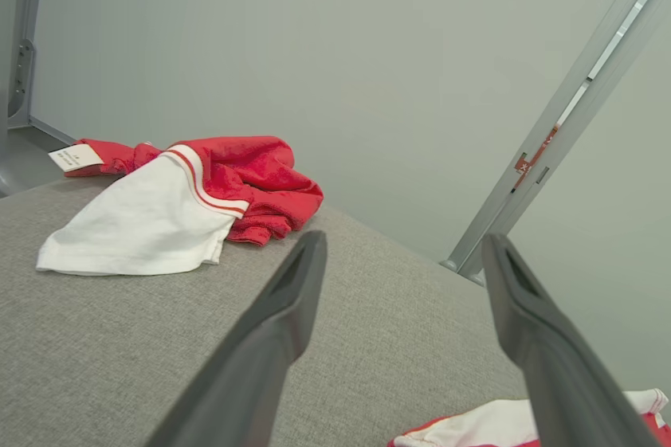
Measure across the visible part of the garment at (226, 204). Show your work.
True span ~ 20.2 cm
Endpoints: (84, 207), (320, 203)
Apparent span = sqrt((320 - 84)**2 + (207 - 203)**2) = 236 px
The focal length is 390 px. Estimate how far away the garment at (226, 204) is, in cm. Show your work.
Depth = focal length * true span / apparent span = 390 * 20.2 / 236 = 33.4 cm
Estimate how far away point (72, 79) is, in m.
0.801
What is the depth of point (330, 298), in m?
0.330
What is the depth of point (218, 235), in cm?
31.3
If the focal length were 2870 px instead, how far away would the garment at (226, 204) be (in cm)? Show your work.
Depth = focal length * true span / apparent span = 2870 * 20.2 / 236 = 245.7 cm
